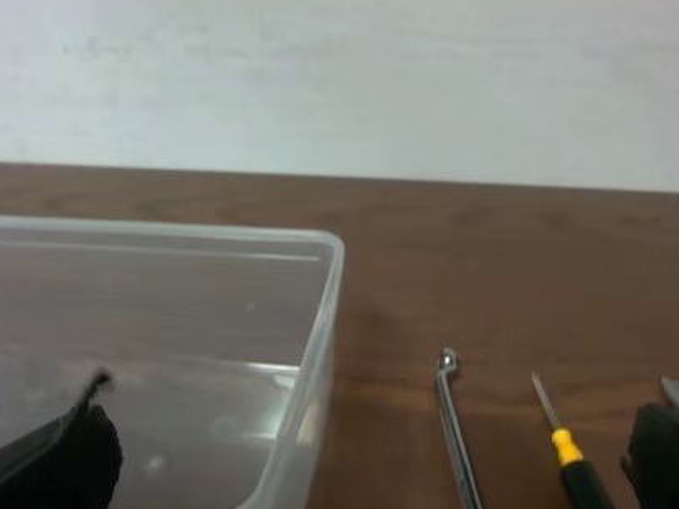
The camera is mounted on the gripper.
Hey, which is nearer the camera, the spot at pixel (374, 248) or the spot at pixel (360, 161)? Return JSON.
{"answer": "spot at pixel (374, 248)"}
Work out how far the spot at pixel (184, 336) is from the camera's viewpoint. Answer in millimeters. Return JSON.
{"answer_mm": 364}
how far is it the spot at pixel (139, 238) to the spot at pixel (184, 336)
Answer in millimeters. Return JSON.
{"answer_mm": 75}
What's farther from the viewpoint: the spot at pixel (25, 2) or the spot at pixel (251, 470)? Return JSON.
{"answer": "spot at pixel (25, 2)"}
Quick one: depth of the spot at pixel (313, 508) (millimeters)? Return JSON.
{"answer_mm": 273}
